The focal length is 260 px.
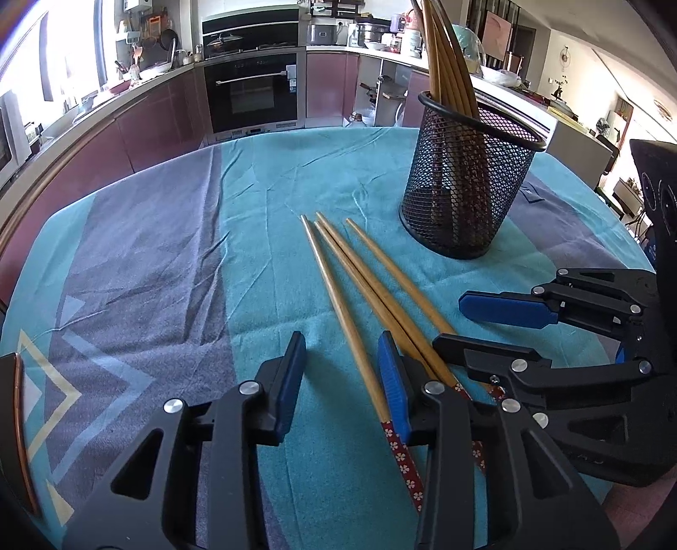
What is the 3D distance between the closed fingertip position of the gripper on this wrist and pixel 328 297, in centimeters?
2.8

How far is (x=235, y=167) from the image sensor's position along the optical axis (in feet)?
0.74

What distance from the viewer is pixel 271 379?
8.6 cm

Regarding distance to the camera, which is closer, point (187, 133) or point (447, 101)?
point (447, 101)

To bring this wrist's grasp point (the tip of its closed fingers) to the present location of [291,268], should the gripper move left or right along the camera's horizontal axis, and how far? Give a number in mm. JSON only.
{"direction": "left", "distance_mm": 30}

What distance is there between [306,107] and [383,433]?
2378 millimetres

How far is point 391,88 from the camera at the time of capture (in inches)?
51.20

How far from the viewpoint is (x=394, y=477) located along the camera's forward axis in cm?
8.7

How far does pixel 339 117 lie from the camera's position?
81.38 inches

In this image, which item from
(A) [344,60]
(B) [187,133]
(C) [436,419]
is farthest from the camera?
(A) [344,60]

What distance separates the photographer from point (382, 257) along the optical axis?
0.547 ft

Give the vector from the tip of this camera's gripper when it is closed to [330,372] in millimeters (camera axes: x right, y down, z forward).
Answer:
(-5, 13, -11)

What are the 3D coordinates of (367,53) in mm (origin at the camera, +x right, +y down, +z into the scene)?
(173, -1446, 1254)

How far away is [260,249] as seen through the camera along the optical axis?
166 millimetres

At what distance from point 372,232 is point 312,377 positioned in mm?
109

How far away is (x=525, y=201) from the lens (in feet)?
0.78

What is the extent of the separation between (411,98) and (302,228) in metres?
1.28

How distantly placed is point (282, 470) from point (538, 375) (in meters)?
0.11

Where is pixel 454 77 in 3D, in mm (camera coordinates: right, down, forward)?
(82, -142, 135)

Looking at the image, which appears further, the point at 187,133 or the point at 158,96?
the point at 187,133

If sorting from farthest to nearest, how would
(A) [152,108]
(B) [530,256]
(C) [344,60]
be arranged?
(C) [344,60] > (A) [152,108] > (B) [530,256]

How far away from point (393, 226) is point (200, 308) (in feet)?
0.47

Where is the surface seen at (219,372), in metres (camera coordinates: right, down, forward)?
(-0.061, 0.049, 0.113)

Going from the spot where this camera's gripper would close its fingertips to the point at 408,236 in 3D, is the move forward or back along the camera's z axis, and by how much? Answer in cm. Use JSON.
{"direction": "forward", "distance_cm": 5.3}

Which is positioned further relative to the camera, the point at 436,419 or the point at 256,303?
the point at 256,303

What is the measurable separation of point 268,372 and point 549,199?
0.36 meters

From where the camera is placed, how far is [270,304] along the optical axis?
0.14 meters
